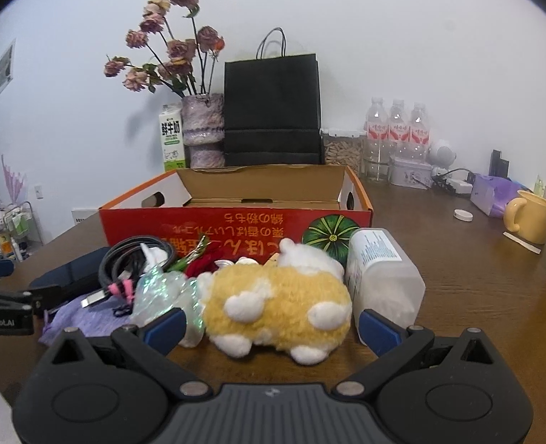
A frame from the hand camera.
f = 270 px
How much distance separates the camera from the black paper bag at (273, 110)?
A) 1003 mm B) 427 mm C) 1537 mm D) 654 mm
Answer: D
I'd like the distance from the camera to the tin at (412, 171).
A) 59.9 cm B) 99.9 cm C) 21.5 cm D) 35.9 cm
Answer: A
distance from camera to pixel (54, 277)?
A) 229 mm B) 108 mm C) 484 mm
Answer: A
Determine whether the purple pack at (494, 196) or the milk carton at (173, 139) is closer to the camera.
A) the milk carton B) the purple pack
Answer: B
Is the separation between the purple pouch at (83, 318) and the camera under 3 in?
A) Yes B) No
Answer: B
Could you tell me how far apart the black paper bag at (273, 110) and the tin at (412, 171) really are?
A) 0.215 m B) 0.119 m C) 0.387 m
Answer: C
